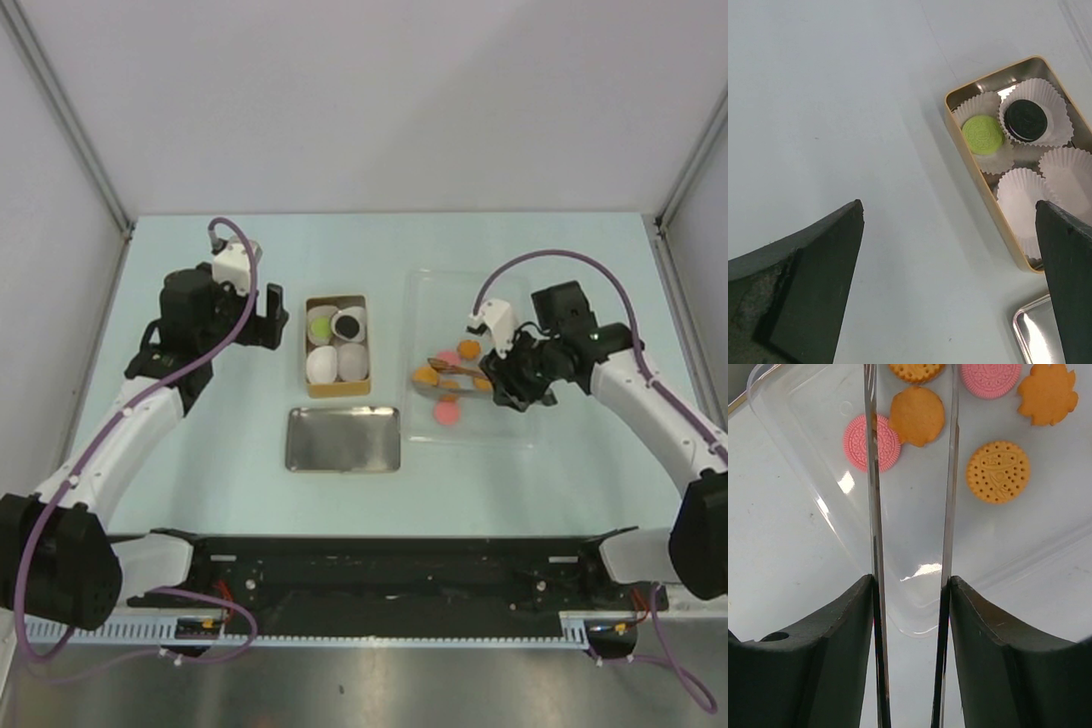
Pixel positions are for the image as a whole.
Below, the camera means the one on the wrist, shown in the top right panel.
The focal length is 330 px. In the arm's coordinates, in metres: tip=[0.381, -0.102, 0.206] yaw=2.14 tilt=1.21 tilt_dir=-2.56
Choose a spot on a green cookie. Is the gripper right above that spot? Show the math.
Green cookie: at (982, 133)
Going straight down, the gripper lands at: (955, 251)
Offset right in the picture: about 0.031 m
Offset up in the picture: about 0.120 m
Picture right, in the arm's axes = (cos(yaw), sin(yaw)) = (cos(2.14), sin(2.14)) = (-0.539, 0.842)
Picture up, in the arm's axes = (-sin(yaw), cos(yaw)) = (-0.842, -0.539)
Move = offset right * picture right + offset up * picture up = 0.031 * (-0.539, 0.842) + 0.120 * (-0.842, -0.539) = (-0.118, -0.039) m
New position = tip + move = (0.381, -0.102) + (-0.118, -0.039) = (0.263, -0.141) m
Distance to move = sqrt((-0.118)^2 + (-0.039)^2) = 0.124 m
Lined up (within 0.02 m)? 0.124 >= 0.02, so no
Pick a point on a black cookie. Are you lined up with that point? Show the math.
Black cookie: at (1024, 118)
Going straight down, the gripper lands at: (955, 251)
Offset right in the picture: about 0.074 m
Offset up in the picture: about 0.133 m
Picture right, in the arm's axes = (cos(yaw), sin(yaw)) = (cos(2.14), sin(2.14)) = (-0.539, 0.842)
Picture up, in the arm's axes = (-sin(yaw), cos(yaw)) = (-0.842, -0.539)
Move = offset right * picture right + offset up * picture up = 0.074 * (-0.539, 0.842) + 0.133 * (-0.842, -0.539) = (-0.152, -0.009) m
New position = tip + move = (0.381, -0.102) + (-0.152, -0.009) = (0.229, -0.111) m
Distance to move = sqrt((-0.152)^2 + (-0.009)^2) = 0.152 m
Lined up (within 0.02 m)? 0.152 >= 0.02, so no
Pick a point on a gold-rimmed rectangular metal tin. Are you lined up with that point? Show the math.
Gold-rimmed rectangular metal tin: at (1013, 70)
Going straight down, the gripper lands at: (955, 251)
Offset right in the picture: about 0.063 m
Offset up in the picture: about 0.180 m
Picture right, in the arm's axes = (cos(yaw), sin(yaw)) = (cos(2.14), sin(2.14)) = (-0.539, 0.842)
Picture up, in the arm's axes = (-sin(yaw), cos(yaw)) = (-0.842, -0.539)
Move = offset right * picture right + offset up * picture up = 0.063 * (-0.539, 0.842) + 0.180 * (-0.842, -0.539) = (-0.186, -0.044) m
New position = tip + move = (0.381, -0.102) + (-0.186, -0.044) = (0.195, -0.146) m
Distance to move = sqrt((-0.186)^2 + (-0.044)^2) = 0.191 m
Lined up (within 0.02 m)? 0.191 >= 0.02, so no
